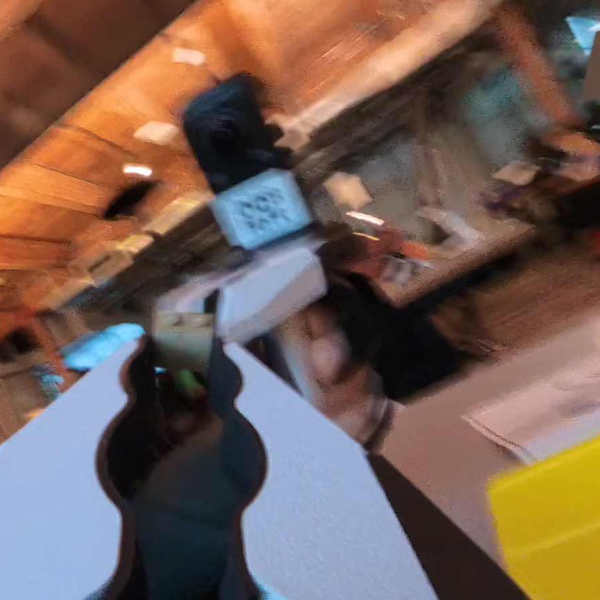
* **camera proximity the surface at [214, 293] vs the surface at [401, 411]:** The surface at [214, 293]
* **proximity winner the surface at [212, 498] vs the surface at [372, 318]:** The surface at [372, 318]
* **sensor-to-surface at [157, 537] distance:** 38.5 cm
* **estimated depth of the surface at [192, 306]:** 17.7 cm
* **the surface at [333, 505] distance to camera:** 8.3 cm
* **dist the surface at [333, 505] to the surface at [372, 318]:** 19.3 cm
